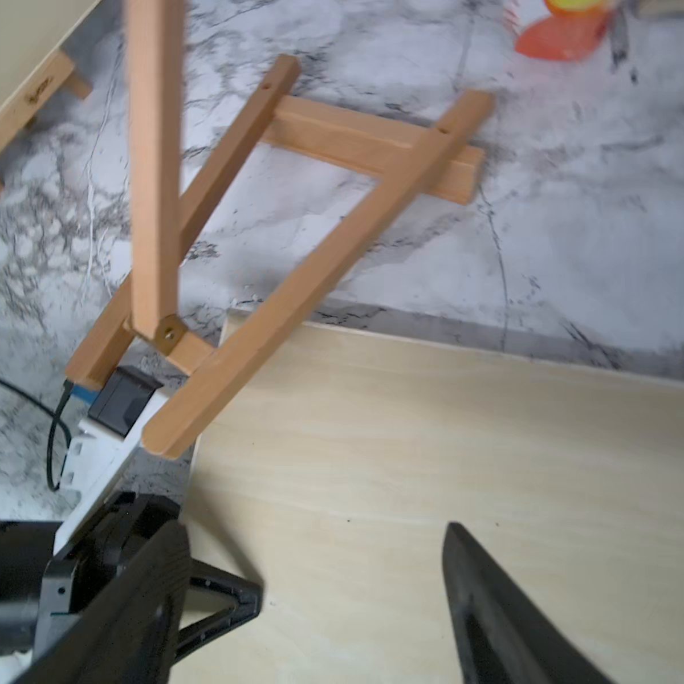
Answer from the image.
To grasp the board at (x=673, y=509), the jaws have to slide right.
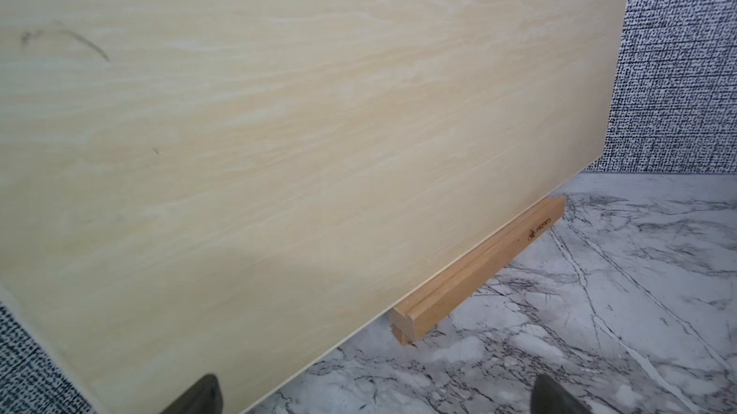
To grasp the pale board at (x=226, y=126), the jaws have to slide left.
